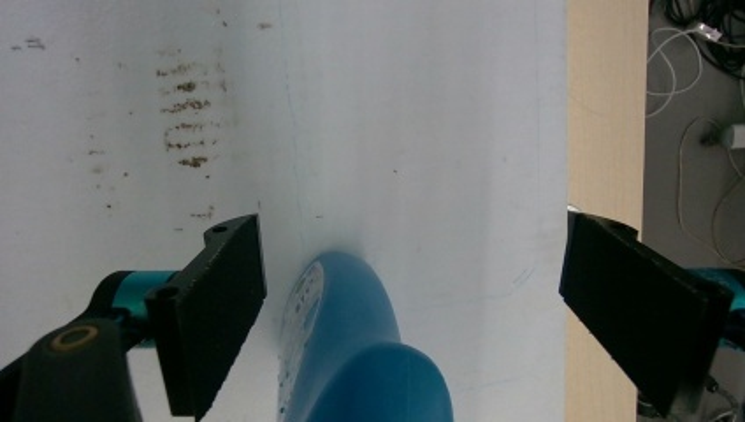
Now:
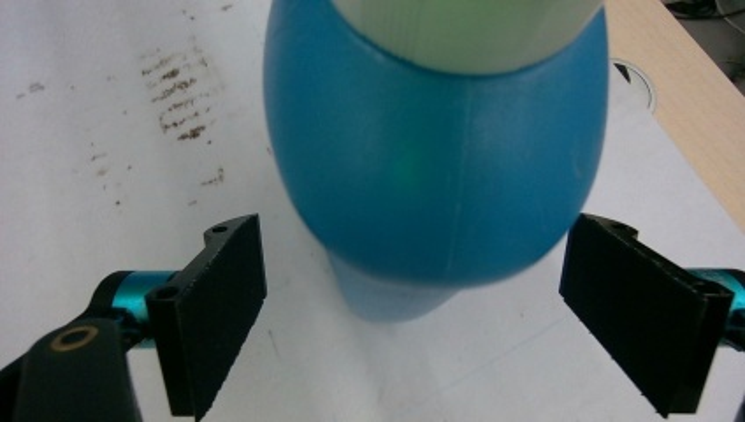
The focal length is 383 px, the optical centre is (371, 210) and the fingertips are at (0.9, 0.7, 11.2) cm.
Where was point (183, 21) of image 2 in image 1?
[214, 25]
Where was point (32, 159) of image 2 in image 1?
[26, 130]
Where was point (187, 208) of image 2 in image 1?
[172, 232]
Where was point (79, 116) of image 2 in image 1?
[82, 99]
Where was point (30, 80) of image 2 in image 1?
[29, 31]
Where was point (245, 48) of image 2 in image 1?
[268, 86]
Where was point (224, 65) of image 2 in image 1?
[242, 98]
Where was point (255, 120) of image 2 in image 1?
[256, 170]
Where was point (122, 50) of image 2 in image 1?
[139, 33]
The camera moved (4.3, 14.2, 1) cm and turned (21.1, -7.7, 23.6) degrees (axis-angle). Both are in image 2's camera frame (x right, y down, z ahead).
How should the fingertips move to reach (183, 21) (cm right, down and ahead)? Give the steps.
Match in image 1: (214, 25)
Lens distortion: small
With the camera's turn undone = (214, 25) rotated by (-21.1, 7.7, -23.6) degrees = (253, 237)
Parallax in y = 237 - 21 = 216 px
Pixels from centre = 237 - 210 = 27 px
Depth = (focal length · move down - pixels from centre · move ahead) / parallax = (383 · 14.2 - 27 · 1) / 216 = (5438.6 - 27) / 216 = 5411.6 / 216 = 25.1 cm
Right of the camera = (x - centre x) · depth / focal length = (183 - 371) · 25.1 / 383 = -12.3 cm
Down from the camera = (y - centre y) · depth / focal length = (21 - 210) · 25.1 / 383 = -12.4 cm
From the fingertips = (right, down, depth) - fingertips = (-12.3, -12.4, 25.1) - (0.9, 0.7, 11.2) = (-13.2, -13.1, 13.9) cm
Would the fingertips close on that exact spot? no
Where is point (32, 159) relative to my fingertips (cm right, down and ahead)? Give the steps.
Match in image 1: (26, 130)
Lens distortion: small
With the camera's turn undone = (26, 130) rotated by (-21.1, 7.7, -23.6) degrees = (118, 398)
Parallax in y = 398 - 159 = 239 px
Pixels from centre = 398 - 210 = 188 px
Depth = (focal length · move down - pixels from centre · move ahead) / parallax = (383 · 14.2 - 188 · 1) / 239 = (5438.6 - 188) / 239 = 5250.6 / 239 = 22.0 cm
Right of the camera ≈ -19.7 cm
Down from the camera ≈ -3.0 cm
From the fingertips = (right, down, depth) - fingertips = (-19.7, -3.0, 22.0) - (0.9, 0.7, 11.2) = (-20.6, -3.7, 10.8) cm
Would the fingertips close on that exact spot? no
